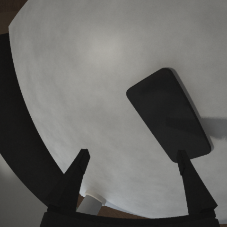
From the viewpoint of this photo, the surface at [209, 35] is 102 millimetres away.
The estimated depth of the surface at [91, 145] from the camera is 293 millimetres.
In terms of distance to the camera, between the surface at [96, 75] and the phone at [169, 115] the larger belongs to the surface at [96, 75].
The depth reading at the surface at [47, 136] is 396 millimetres.
